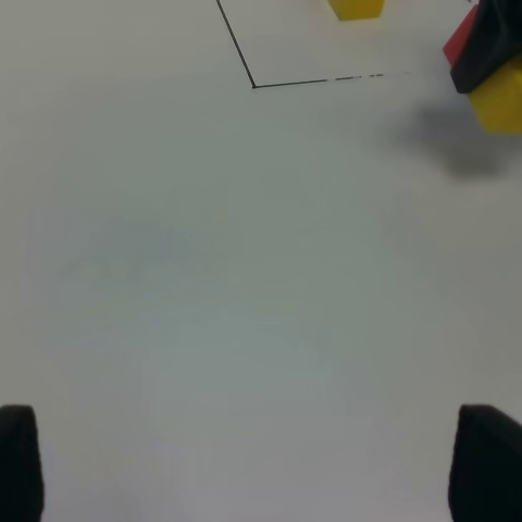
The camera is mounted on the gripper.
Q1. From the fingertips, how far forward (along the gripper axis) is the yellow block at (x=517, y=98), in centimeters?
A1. Approx. 30.7 cm.

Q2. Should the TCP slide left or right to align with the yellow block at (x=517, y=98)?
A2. For the yellow block at (x=517, y=98), it's right.

